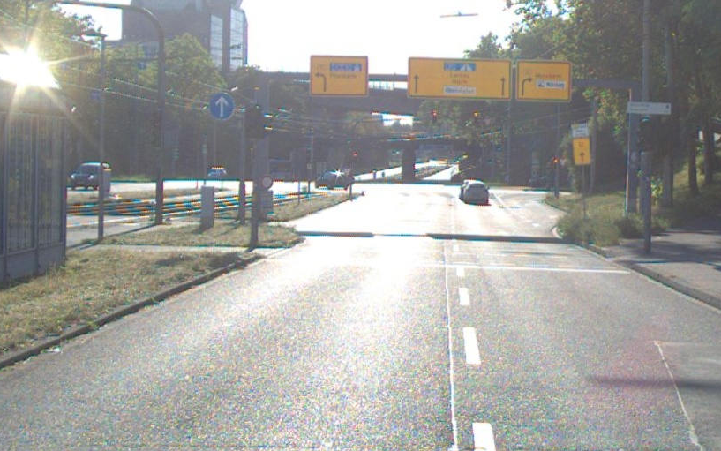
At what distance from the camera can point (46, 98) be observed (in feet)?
70.8

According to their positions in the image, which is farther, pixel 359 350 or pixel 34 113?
pixel 34 113

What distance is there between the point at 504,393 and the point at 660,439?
78.0 inches

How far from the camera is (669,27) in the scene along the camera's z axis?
64.5m

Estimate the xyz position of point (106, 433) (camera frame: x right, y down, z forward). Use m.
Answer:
(-1.50, 1.18, 8.83)

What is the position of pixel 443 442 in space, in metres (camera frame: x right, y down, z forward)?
(0.49, 1.23, 8.52)

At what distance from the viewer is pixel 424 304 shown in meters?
17.8

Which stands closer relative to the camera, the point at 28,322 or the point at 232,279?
the point at 28,322

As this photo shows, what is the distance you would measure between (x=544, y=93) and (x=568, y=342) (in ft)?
159

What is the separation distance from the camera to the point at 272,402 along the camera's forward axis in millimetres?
9869

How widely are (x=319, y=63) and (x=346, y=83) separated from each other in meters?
1.42

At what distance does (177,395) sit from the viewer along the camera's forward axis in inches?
403

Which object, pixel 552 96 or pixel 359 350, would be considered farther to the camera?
pixel 552 96

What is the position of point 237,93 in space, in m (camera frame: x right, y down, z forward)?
(-2.75, -2.86, 32.92)

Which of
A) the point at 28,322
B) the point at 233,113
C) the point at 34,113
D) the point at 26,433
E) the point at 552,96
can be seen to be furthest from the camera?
the point at 552,96

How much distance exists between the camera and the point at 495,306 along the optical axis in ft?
58.9

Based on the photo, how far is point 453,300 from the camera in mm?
18570

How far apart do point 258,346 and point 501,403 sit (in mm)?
3950

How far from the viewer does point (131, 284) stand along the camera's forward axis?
19.0m

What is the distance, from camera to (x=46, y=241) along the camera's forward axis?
2271cm

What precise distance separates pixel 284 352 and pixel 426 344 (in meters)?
1.45

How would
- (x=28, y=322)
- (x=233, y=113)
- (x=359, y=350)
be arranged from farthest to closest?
1. (x=233, y=113)
2. (x=28, y=322)
3. (x=359, y=350)

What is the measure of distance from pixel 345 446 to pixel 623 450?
1.62 meters
